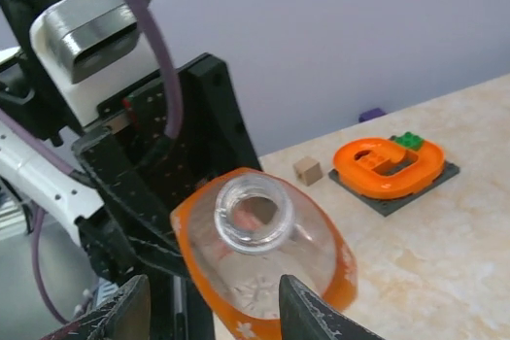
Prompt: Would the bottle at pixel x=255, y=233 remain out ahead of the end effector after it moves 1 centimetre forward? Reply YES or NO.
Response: YES

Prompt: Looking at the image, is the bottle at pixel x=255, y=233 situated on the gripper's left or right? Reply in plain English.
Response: With respect to the fingers, the bottle at pixel x=255, y=233 is located on the right.

